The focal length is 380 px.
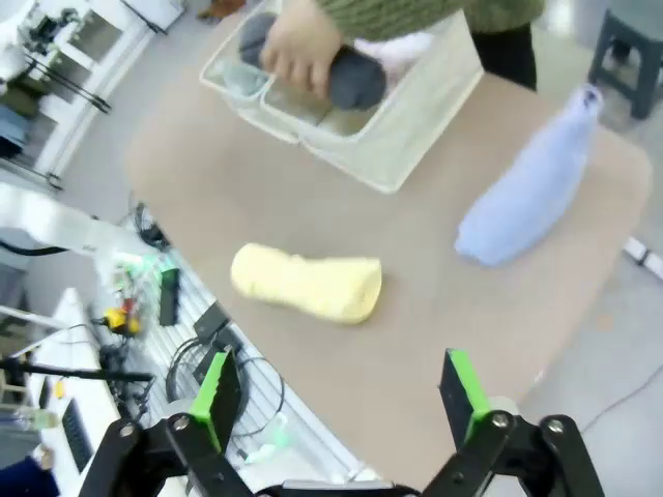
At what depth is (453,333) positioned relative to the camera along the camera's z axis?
0.459 metres

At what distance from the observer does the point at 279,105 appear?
0.568 meters

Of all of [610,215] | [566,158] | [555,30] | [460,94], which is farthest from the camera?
[555,30]

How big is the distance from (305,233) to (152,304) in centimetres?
59.4

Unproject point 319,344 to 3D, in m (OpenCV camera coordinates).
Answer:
(-0.018, 0.127, 0.541)

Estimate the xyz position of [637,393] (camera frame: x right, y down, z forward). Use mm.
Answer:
(1061, 472, 927)

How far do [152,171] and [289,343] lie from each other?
62.3cm

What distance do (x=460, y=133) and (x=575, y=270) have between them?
0.867 ft

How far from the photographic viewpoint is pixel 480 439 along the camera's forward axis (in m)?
0.086

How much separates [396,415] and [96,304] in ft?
3.542

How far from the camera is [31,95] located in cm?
270.3

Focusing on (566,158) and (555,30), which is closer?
(566,158)

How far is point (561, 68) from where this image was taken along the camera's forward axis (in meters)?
1.338

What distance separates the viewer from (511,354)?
1.371 feet

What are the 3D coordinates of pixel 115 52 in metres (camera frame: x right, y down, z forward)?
(-2.378, -2.258, 3.191)

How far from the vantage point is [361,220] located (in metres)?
0.564

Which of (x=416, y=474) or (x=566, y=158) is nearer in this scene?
(x=566, y=158)

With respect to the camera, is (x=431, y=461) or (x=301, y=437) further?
(x=301, y=437)

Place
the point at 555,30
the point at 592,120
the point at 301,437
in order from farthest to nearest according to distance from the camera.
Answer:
the point at 555,30
the point at 301,437
the point at 592,120

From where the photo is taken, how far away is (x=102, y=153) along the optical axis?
304.7cm

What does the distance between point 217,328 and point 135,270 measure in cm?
37.5

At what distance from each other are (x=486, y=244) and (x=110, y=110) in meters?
4.153

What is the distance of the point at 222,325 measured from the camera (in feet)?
2.646
